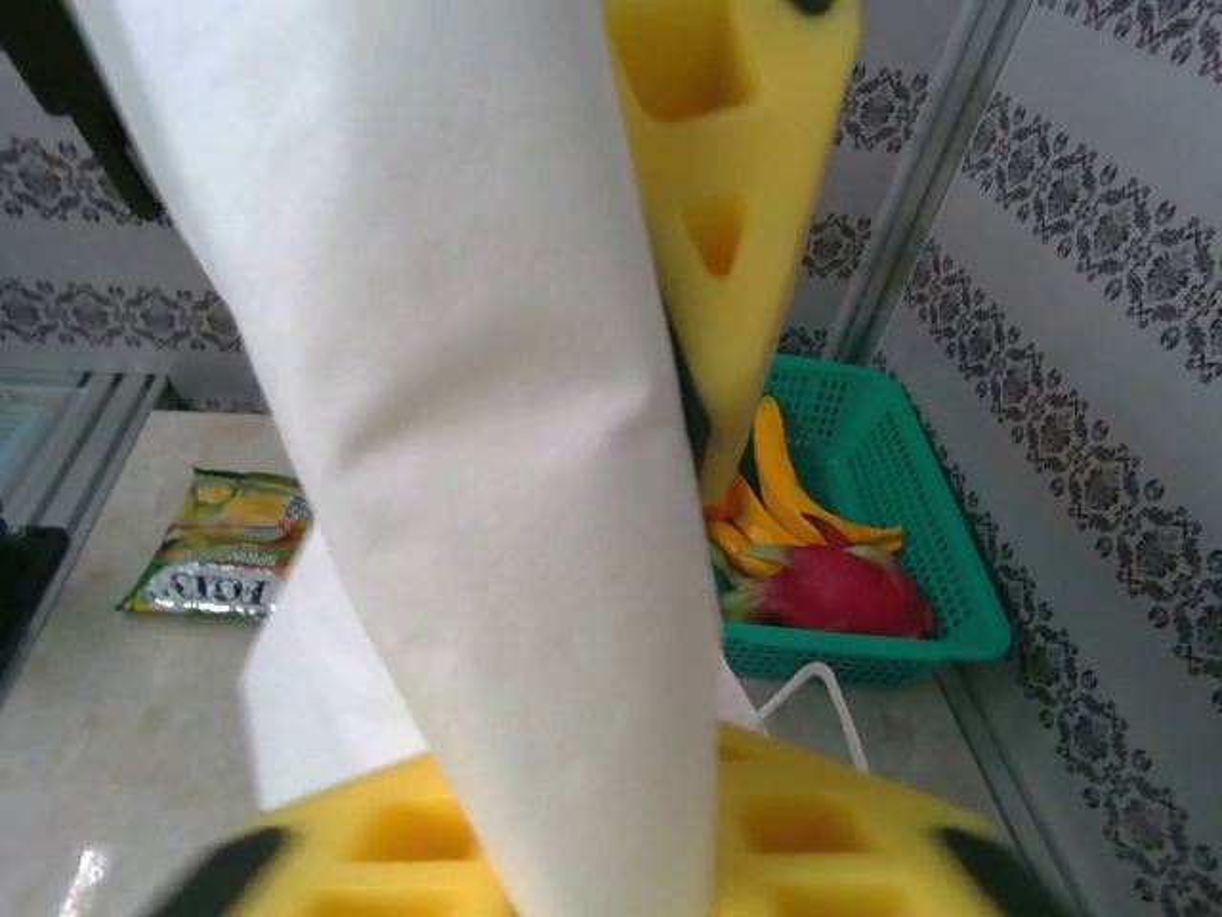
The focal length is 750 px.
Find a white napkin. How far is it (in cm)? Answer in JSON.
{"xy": [392, 176], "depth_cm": 4.3}
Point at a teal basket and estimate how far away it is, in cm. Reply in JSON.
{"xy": [860, 447], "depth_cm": 79.3}
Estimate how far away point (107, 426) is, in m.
0.706
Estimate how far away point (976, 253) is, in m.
0.662
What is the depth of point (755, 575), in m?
0.627
